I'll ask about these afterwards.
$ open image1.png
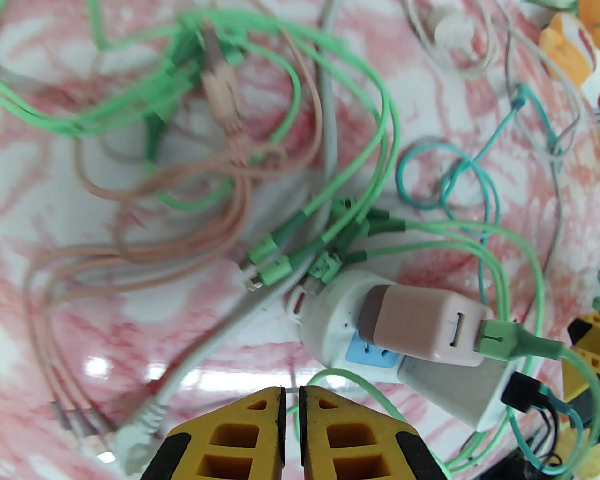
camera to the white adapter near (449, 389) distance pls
Estimated at 0.117 meters.
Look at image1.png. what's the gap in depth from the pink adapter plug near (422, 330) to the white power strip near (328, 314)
By about 0.027 meters.
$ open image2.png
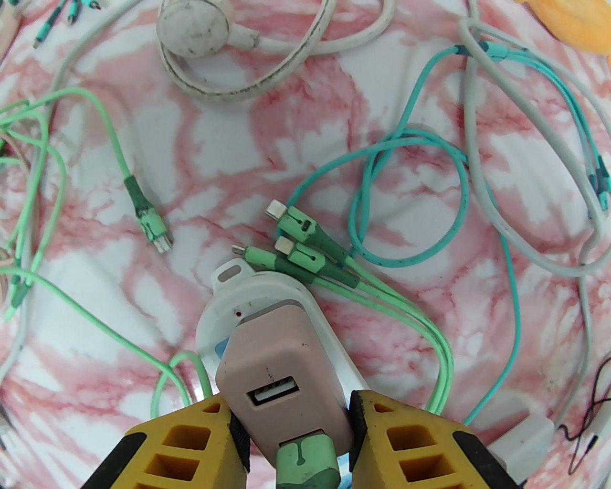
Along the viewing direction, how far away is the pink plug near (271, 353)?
That's 0.071 meters.
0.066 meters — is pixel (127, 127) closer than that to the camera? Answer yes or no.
no
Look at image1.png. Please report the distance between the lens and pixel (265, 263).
Around 0.144 meters.
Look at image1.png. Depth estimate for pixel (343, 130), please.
Pixel (343, 130) sits about 0.158 meters away.
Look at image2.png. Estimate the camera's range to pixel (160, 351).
About 0.145 meters from the camera.
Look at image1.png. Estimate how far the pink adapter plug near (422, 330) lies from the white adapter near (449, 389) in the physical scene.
Around 0.045 meters.
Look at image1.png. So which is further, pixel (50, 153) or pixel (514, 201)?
Pixel (514, 201) sits farther back.
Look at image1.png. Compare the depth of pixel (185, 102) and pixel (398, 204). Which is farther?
Pixel (398, 204) is the more distant one.
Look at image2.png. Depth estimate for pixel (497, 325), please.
Close to 0.152 meters.
